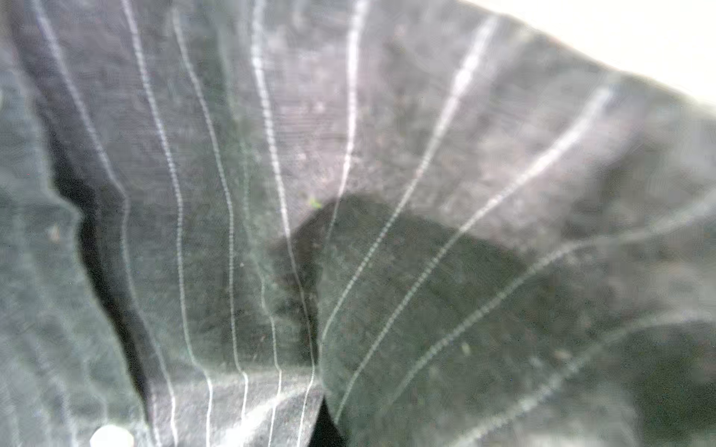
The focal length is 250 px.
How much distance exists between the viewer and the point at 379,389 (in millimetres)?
68

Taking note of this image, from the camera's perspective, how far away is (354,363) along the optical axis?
0.301 ft

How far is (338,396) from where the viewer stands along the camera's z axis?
0.07 meters

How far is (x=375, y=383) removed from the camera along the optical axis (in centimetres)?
6.9
